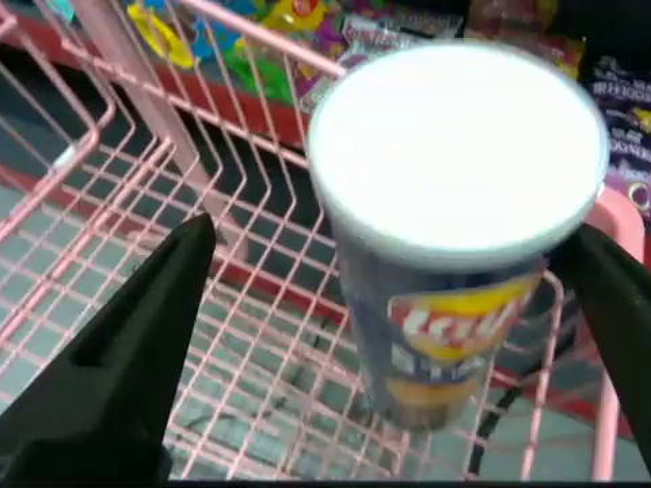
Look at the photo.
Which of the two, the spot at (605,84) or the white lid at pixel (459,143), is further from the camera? the spot at (605,84)
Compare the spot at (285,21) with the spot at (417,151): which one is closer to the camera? the spot at (417,151)
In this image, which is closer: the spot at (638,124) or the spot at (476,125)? the spot at (476,125)
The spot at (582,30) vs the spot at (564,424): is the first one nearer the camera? yes
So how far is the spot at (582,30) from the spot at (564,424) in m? 0.693 meters
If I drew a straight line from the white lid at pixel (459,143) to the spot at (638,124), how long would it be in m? 0.527 meters
